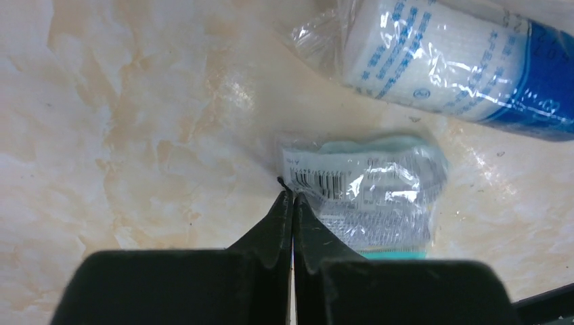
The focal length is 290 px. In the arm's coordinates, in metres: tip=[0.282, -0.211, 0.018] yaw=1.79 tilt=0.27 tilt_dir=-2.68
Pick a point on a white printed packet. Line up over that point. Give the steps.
White printed packet: pixel (371, 183)
Spot straight below the gripper: (292, 195)
Offset right in the picture ≈ 0.036 m
Offset up in the picture ≈ 0.020 m
Picture right, in the arm's axes = (cos(yaw), sin(yaw)) = (cos(1.79), sin(1.79)) = (-0.217, 0.976)
Picture up, in the arm's axes = (-sin(yaw), cos(yaw)) = (-0.976, -0.217)
Move = offset right * picture right + offset up * picture up = 0.036 * (-0.217, 0.976) + 0.020 * (-0.976, -0.217) = (-0.027, 0.031) m
New position = tip + move = (0.282, -0.211) + (-0.027, 0.031) = (0.255, -0.180) m
Length of the move = sqrt((-0.027)^2 + 0.031^2) = 0.041 m
Lined up to begin with (within 0.02 m)? 0.041 >= 0.02, so no
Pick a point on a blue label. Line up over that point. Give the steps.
Blue label: pixel (537, 114)
Spot straight below the gripper: (292, 195)
Offset right in the picture ≈ 0.074 m
Offset up in the picture ≈ 0.064 m
Picture right, in the arm's axes = (cos(yaw), sin(yaw)) = (cos(1.79), sin(1.79)) = (-0.217, 0.976)
Picture up, in the arm's axes = (-sin(yaw), cos(yaw)) = (-0.976, -0.217)
Move = offset right * picture right + offset up * picture up = 0.074 * (-0.217, 0.976) + 0.064 * (-0.976, -0.217) = (-0.079, 0.058) m
New position = tip + move = (0.282, -0.211) + (-0.079, 0.058) = (0.203, -0.153) m
Length of the move = sqrt((-0.079)^2 + 0.058^2) = 0.098 m
Lined up to begin with (within 0.02 m)? 0.098 >= 0.02, so no
